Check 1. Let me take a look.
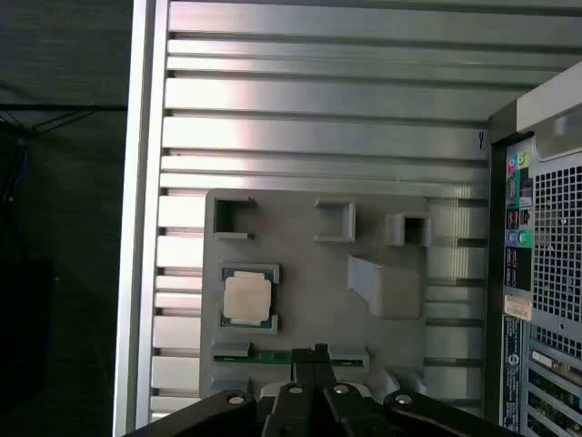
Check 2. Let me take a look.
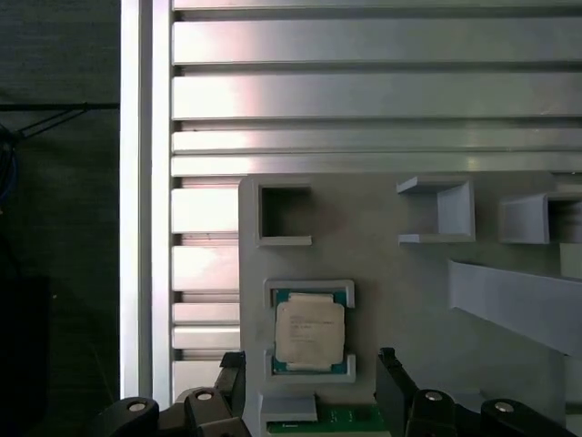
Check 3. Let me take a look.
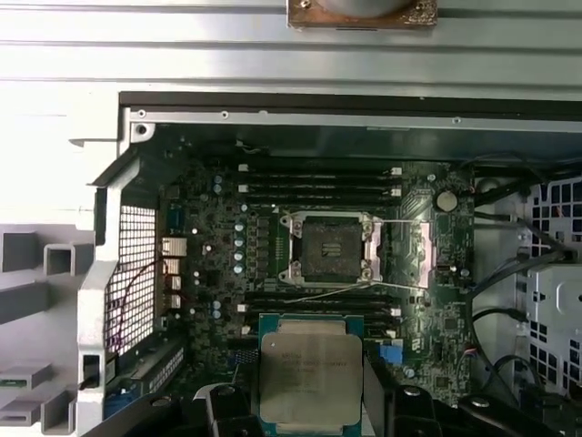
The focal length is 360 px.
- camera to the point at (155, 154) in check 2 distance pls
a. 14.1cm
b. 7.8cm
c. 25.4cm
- c
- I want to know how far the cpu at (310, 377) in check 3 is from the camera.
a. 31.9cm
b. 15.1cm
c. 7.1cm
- b
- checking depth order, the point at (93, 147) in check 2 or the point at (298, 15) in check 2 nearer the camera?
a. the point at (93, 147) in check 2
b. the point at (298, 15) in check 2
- b
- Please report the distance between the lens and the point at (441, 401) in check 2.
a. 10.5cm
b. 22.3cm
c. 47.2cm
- a
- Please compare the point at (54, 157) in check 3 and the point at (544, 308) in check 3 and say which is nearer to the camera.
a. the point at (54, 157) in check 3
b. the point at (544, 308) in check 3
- b
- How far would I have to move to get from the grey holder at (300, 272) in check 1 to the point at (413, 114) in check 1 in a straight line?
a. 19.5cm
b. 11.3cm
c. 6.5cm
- a
